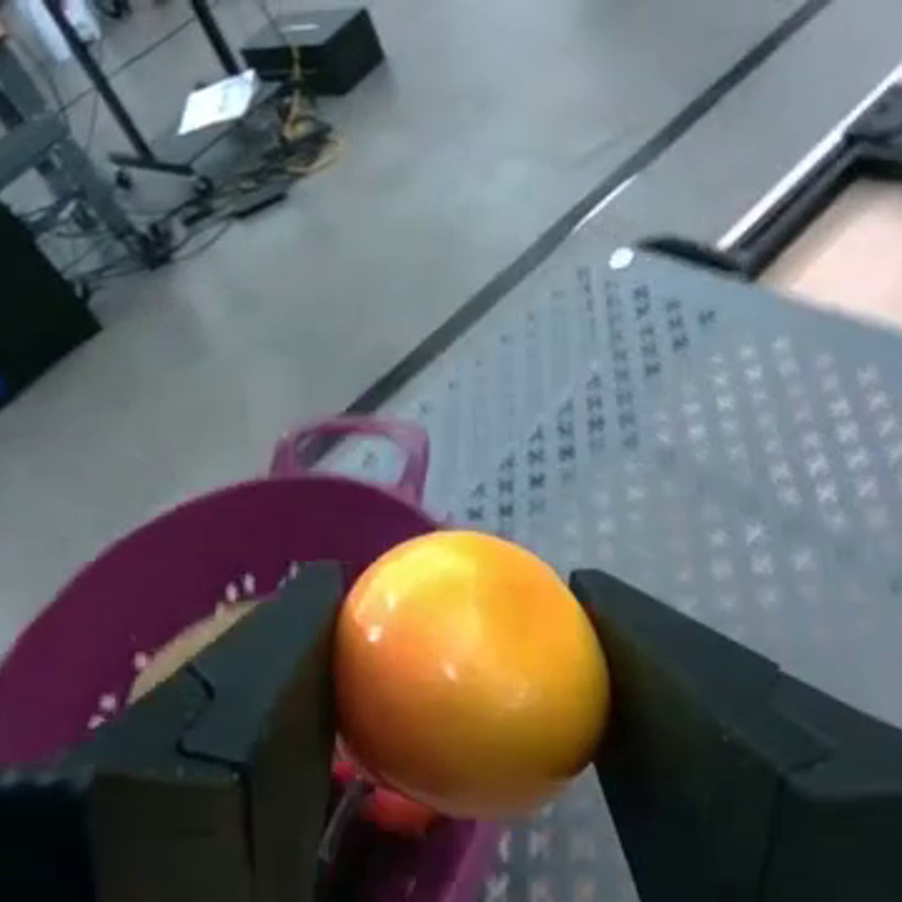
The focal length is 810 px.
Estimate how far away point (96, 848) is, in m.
0.036
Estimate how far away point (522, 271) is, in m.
2.047
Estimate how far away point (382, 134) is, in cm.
286.5
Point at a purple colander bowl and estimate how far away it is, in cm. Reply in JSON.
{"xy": [114, 657], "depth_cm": 24.3}
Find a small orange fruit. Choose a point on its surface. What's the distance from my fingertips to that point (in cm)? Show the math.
Where the fingertips would meet: pixel (458, 600), depth ≈ 11.0 cm
Small orange fruit: pixel (469, 672), depth ≈ 7.6 cm
Forward = object depth − fingertip depth = 7.6 − 11.0 = -3.4 cm
Right of the fingertips ≈ -0.2 cm
Down from the fingertips ≈ 0.1 cm
Total distance = √(forward² + right² + down²) = √((-3.4)² + (-0.2)² + 0.1²) = 3.4 cm
